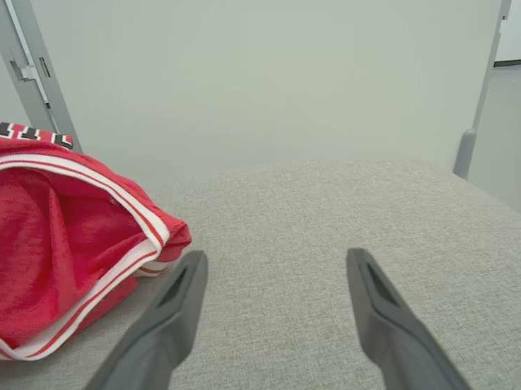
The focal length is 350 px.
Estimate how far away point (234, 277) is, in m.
0.28
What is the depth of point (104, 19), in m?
0.62
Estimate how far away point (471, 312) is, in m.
0.24
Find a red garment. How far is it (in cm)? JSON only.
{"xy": [54, 228], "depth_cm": 21.1}
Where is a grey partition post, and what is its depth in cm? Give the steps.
Location: (17, 30)
Opposite edges: (8, 72), (50, 57)
Apparent span = sqrt((50 - 8)^2 + (72 - 57)^2) = 45 px
True span ≈ 8.1 cm
Distance = focal length * true span / apparent span = 350 * 8.1 / 45 = 63.0 cm
